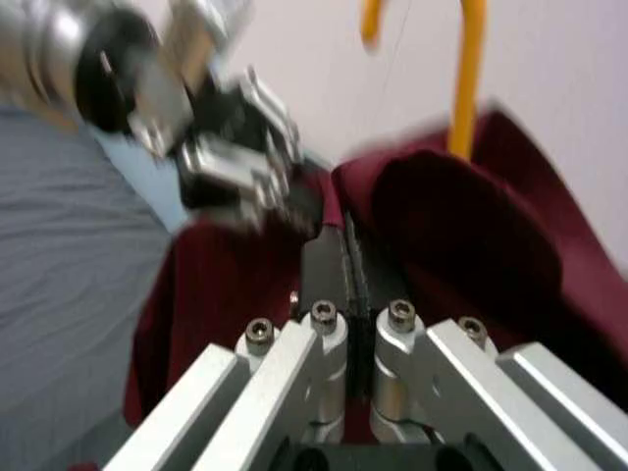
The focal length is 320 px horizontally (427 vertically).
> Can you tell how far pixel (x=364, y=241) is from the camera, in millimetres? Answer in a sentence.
The estimated depth of pixel (x=364, y=241) from the camera is 124 mm.
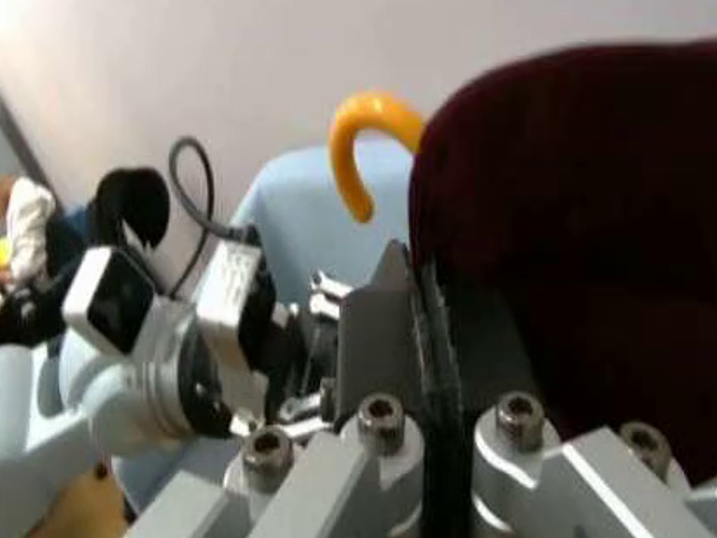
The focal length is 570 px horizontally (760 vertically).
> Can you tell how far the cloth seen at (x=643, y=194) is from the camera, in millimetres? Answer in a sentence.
The estimated depth of the cloth seen at (x=643, y=194) from the camera is 137 mm.
